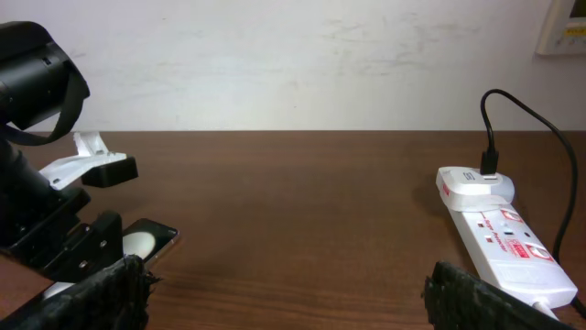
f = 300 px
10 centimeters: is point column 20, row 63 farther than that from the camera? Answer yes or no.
yes
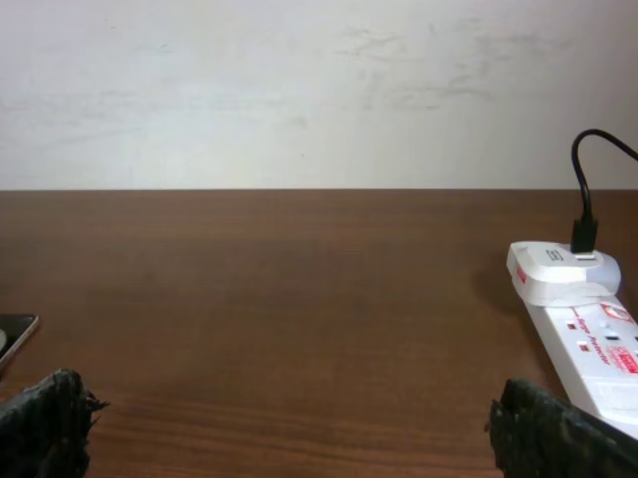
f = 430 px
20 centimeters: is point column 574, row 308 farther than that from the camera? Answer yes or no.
yes
